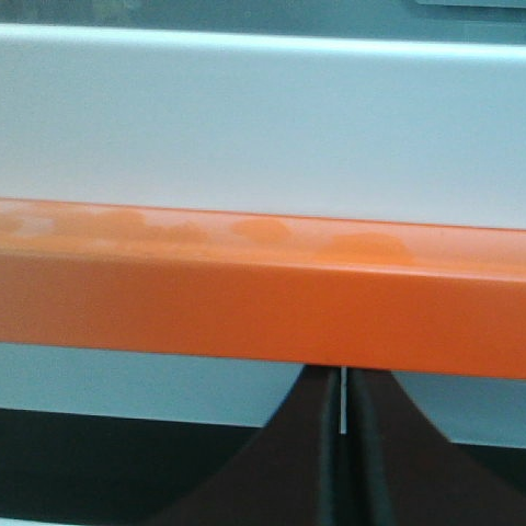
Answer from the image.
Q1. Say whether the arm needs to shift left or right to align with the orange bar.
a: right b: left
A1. a: right

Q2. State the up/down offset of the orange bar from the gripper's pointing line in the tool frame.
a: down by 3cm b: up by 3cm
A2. b: up by 3cm

